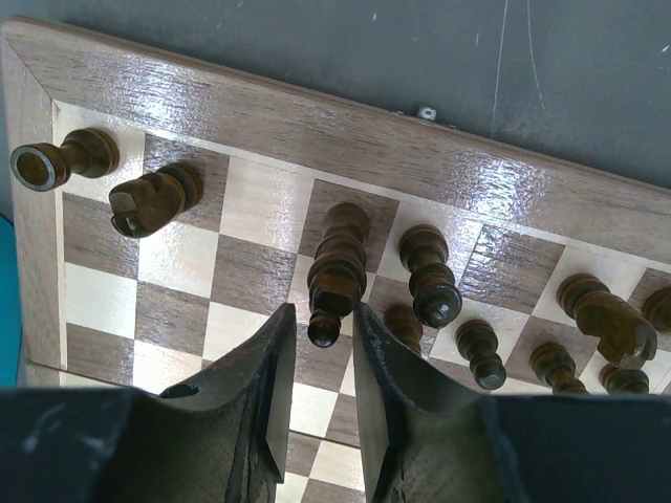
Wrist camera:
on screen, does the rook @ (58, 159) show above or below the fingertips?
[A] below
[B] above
B
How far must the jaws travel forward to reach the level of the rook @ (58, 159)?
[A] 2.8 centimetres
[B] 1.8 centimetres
B
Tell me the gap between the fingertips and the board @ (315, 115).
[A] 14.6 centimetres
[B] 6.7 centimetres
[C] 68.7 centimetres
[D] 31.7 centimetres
B
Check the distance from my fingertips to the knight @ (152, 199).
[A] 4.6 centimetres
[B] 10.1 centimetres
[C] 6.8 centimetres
C
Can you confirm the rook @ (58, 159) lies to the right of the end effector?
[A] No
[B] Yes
A
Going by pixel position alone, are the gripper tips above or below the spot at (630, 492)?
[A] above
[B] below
A
